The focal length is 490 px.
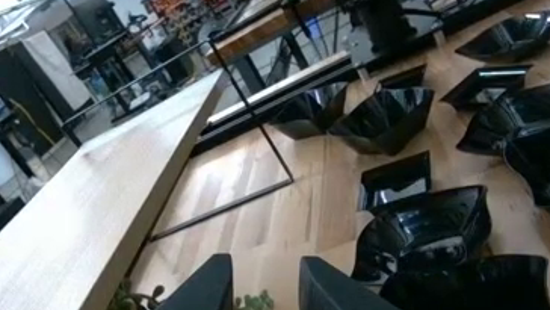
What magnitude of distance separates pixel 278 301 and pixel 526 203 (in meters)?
0.198

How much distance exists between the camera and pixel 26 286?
261mm

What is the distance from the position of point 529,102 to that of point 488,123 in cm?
3.3

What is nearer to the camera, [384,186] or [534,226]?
[534,226]

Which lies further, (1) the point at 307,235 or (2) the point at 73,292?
(1) the point at 307,235

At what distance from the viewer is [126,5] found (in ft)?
15.421

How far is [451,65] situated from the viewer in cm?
65.9

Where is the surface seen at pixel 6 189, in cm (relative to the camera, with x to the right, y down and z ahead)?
(-251.8, 32.2, 435.7)

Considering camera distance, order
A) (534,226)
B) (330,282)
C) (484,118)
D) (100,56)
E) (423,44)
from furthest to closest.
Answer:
(100,56) > (423,44) > (484,118) > (534,226) > (330,282)

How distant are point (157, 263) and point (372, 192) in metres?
0.283

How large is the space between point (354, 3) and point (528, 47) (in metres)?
0.244

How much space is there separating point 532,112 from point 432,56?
12.79 inches

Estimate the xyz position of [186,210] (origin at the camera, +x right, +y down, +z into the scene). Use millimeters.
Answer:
(-128, 81, 691)

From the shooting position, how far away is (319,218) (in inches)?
19.36

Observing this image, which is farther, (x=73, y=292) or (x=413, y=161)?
(x=413, y=161)

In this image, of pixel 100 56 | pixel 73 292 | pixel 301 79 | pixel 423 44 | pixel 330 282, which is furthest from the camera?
pixel 100 56

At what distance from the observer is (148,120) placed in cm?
51.0

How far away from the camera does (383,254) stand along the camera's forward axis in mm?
353

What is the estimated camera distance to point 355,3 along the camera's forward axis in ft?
2.363

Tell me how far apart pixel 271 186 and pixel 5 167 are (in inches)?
179.21

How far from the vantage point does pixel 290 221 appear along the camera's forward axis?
1.687 ft

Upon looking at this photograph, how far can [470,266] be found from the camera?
0.281 meters

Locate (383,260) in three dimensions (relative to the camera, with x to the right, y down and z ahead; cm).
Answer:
(7.6, 7.5, 35.0)
